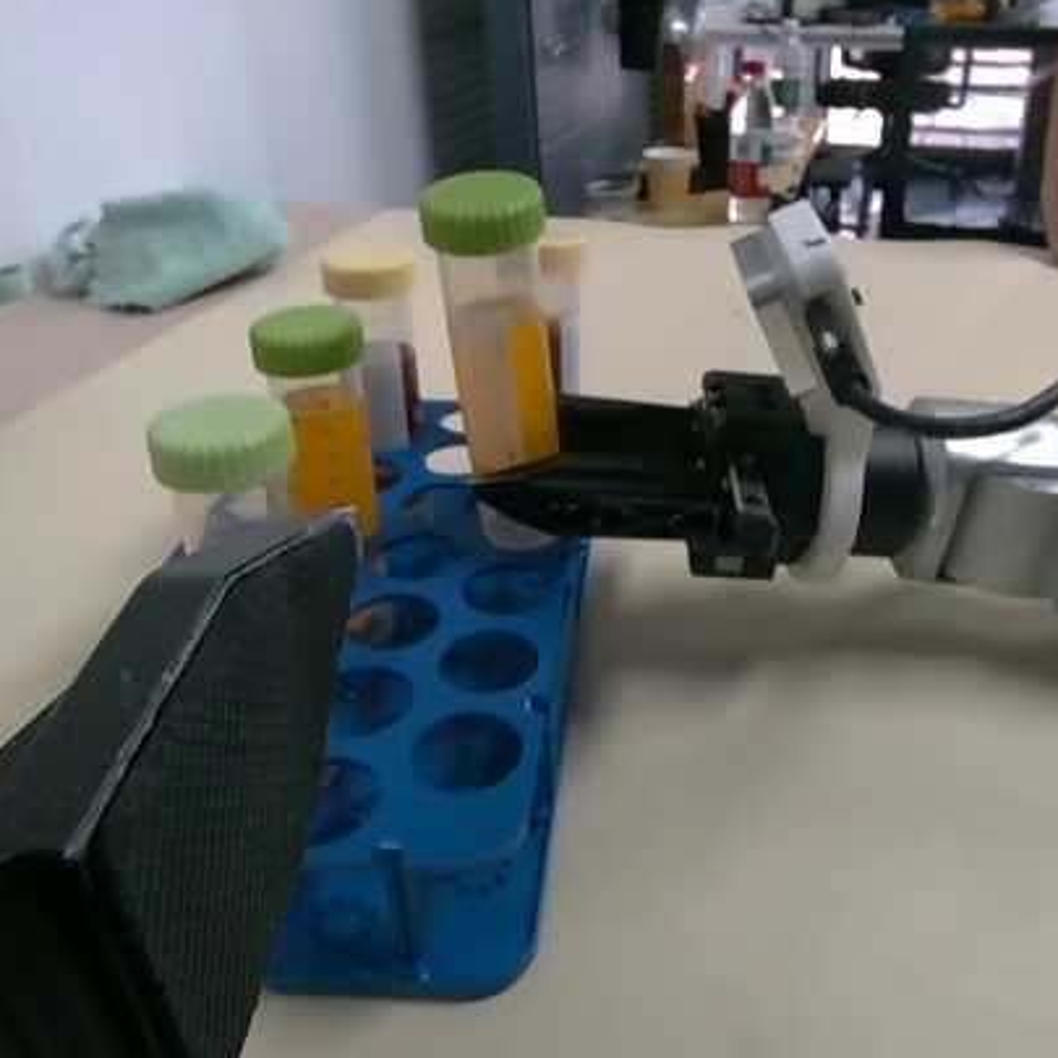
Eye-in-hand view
[request] Would cropping away the right half of this picture keep the light green cap at (212, 445) in view?
[reply] yes
[request] Pushing the light green cap at (212, 445) leftward: does that bring it nearer the image centre?
[reply] no
